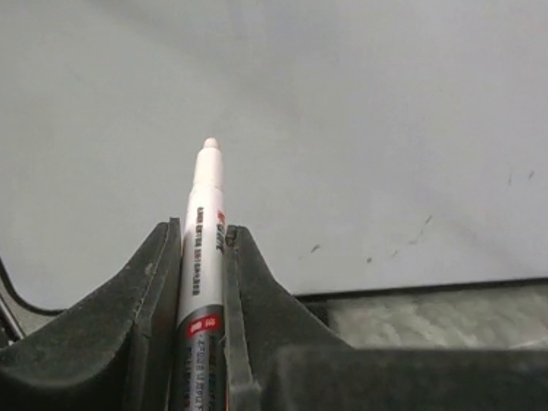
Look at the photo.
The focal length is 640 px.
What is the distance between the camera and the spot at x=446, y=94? Approximately 32.5 cm.
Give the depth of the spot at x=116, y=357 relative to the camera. That's 7.2 cm.
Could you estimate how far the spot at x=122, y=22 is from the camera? Depth: 30.8 cm.
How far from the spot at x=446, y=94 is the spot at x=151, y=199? Close to 17.2 cm.
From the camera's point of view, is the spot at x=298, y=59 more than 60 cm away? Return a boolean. false
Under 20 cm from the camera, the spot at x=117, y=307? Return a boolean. true
